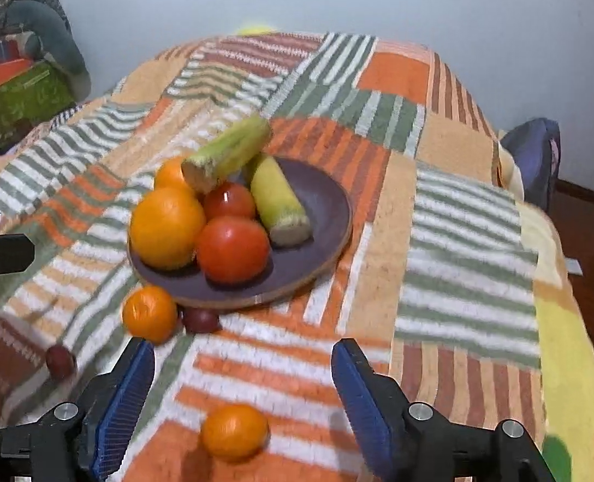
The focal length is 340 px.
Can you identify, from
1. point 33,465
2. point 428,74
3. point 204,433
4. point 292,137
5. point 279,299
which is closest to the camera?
point 33,465

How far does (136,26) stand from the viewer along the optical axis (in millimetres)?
1144

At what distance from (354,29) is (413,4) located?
0.270 metres

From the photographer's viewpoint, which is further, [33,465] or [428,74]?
[428,74]

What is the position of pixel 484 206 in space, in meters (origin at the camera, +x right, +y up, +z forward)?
(0.199, 0.038, 0.315)

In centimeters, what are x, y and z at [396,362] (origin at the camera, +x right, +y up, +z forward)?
(6.2, -7.2, 19.0)

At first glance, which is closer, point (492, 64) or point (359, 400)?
point (359, 400)

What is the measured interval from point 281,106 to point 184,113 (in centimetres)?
13.9

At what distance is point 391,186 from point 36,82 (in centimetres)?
159.8

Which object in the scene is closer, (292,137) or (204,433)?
(204,433)

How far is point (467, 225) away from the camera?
0.979 feet

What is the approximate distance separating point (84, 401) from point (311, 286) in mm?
186

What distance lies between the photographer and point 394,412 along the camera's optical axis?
0.249 feet

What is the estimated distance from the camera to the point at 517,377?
0.609ft

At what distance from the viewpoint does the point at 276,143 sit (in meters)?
0.386

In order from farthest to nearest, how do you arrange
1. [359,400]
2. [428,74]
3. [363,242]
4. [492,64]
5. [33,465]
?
[492,64] → [428,74] → [363,242] → [359,400] → [33,465]

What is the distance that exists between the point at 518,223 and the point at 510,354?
165 millimetres

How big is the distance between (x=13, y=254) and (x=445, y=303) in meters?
0.275

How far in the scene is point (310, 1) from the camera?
1.054 m

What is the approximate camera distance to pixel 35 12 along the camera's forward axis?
90.2cm

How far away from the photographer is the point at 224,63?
51.2 cm

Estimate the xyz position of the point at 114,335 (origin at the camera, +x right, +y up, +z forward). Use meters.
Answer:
(-0.125, -0.065, 0.202)

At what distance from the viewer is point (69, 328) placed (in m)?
0.204
